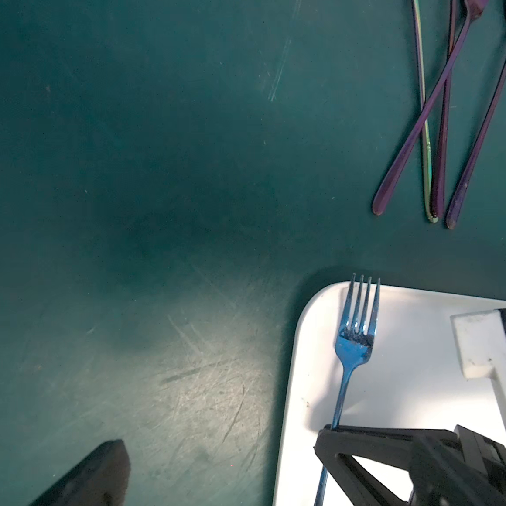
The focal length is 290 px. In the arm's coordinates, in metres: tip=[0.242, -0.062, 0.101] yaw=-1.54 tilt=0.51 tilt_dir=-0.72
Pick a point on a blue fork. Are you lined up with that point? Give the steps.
Blue fork: pixel (357, 328)
Going straight down, the gripper lands at: (219, 334)
Error right in the picture ≈ 0.092 m
Error up in the picture ≈ -0.004 m
Picture right, in the arm's axes = (cos(yaw), sin(yaw)) = (cos(-1.54), sin(-1.54)) = (0.031, -1.000)
Picture up, in the arm's axes = (-sin(yaw), cos(yaw)) = (1.000, 0.031)
Move = error right * picture right + error up * picture up = 0.092 * (0.031, -1.000) + (-0.004) * (1.000, 0.031) = (-0.001, -0.092) m
Target = tip + move = (0.242, -0.062) + (-0.001, -0.092) = (0.241, -0.154) m
Distance to move = sqrt((-0.001)^2 + (-0.092)^2) = 0.092 m
Lined up (within 0.02 m)? 0.092 >= 0.02, so no
